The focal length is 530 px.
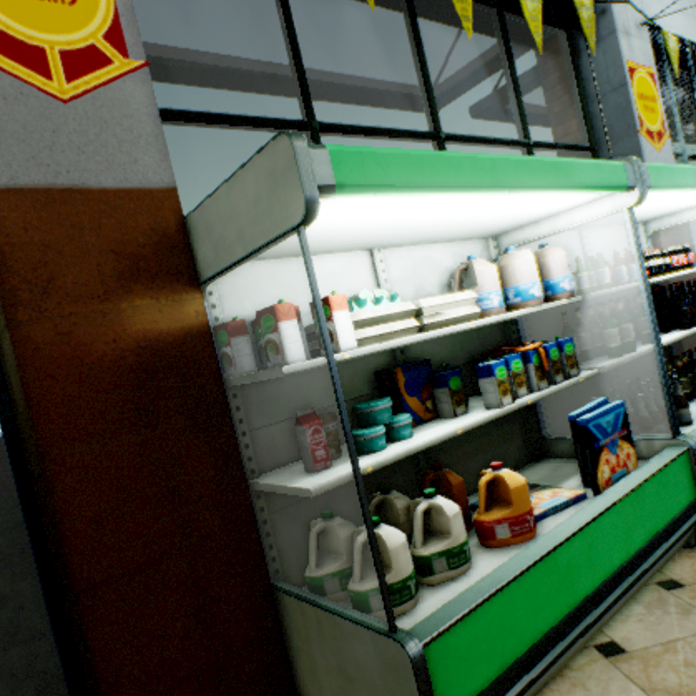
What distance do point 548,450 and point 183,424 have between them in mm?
2485

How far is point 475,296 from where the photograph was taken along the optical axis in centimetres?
269

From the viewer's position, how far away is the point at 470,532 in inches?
99.8

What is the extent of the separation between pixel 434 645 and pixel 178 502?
3.22ft

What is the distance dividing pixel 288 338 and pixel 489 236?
201 cm

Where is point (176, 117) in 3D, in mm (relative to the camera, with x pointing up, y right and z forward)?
(1079, -816, 2495)

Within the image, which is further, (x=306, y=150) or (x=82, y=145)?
(x=82, y=145)

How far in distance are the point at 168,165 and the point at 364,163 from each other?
2.79 ft

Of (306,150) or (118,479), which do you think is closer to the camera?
(306,150)

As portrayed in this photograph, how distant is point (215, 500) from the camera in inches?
77.2

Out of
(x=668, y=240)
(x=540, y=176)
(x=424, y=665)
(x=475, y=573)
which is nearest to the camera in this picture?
(x=424, y=665)

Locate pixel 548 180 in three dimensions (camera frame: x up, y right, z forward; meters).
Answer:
(0.69, 0.83, 2.37)

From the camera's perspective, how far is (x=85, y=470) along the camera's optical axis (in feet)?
5.52

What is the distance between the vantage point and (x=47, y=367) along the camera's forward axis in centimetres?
166

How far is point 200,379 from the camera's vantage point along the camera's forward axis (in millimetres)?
1999

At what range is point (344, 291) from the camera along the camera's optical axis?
8.82ft

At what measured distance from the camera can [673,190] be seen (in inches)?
129

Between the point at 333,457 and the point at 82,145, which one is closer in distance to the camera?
the point at 82,145

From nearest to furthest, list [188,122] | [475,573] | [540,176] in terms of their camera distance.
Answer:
[475,573] < [540,176] < [188,122]

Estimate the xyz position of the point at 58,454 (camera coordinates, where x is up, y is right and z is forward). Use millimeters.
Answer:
(-350, -951, 1639)

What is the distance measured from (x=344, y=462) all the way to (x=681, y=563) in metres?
1.97

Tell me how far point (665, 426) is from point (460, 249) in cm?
164

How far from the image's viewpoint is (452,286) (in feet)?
9.41
